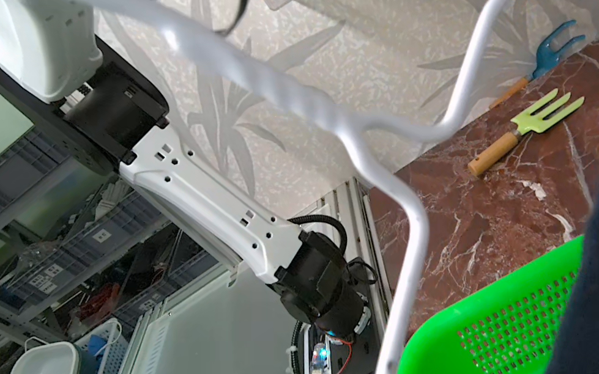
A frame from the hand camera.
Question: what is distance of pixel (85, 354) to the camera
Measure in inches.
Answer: About 43.2 inches.

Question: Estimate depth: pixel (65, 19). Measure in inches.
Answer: About 12.6 inches.

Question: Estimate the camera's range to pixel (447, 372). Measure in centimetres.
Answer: About 36.0 centimetres.

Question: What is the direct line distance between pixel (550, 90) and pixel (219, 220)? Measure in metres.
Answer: About 0.531 metres.

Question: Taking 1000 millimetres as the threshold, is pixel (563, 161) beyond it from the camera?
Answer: Nope.

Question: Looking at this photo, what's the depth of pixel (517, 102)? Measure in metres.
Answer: About 0.632 metres.

